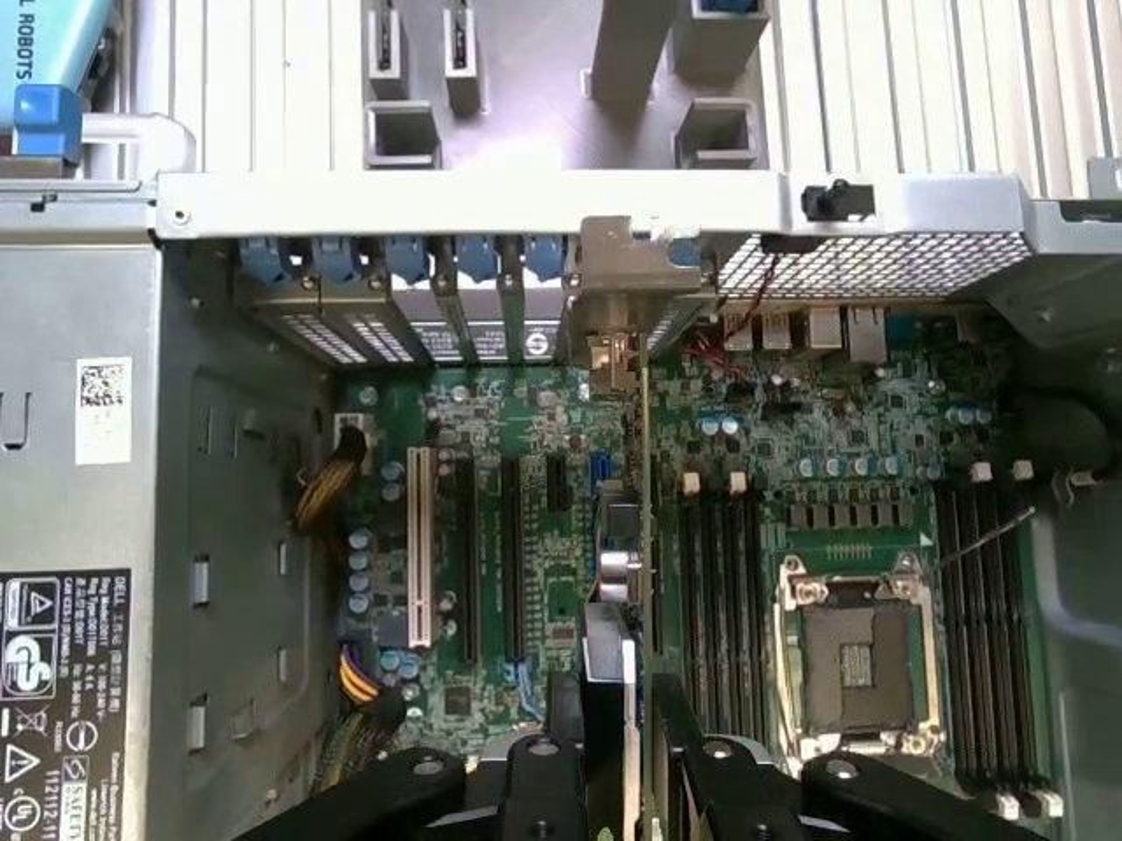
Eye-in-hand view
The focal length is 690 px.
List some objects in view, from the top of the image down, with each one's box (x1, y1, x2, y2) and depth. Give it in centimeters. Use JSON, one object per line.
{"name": "grey metal square tube", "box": [589, 0, 675, 103], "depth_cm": 30.9}
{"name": "grey metal square tube", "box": [671, 0, 770, 84], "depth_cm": 34.5}
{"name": "grey metal square tube", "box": [444, 4, 484, 116], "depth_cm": 32.7}
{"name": "grey metal square tube", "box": [366, 9, 410, 100], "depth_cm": 32.8}
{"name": "blue plastic part", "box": [12, 84, 82, 165], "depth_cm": 17.8}
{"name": "grey metal square tube", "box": [673, 96, 761, 170], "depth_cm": 33.3}
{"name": "blue plastic part", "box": [456, 235, 498, 282], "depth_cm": 20.3}
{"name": "blue plastic part", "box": [384, 237, 428, 282], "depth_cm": 20.1}
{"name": "blue plastic part", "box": [522, 237, 566, 280], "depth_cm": 20.4}
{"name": "blue plastic part", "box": [240, 237, 296, 286], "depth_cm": 19.9}
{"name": "blue plastic part", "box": [312, 237, 361, 286], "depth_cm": 20.0}
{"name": "blue plastic part", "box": [885, 312, 919, 343], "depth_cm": 32.7}
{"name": "green motherboard", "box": [338, 319, 1050, 780], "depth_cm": 32.5}
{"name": "blue plastic part", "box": [589, 450, 614, 496], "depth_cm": 31.6}

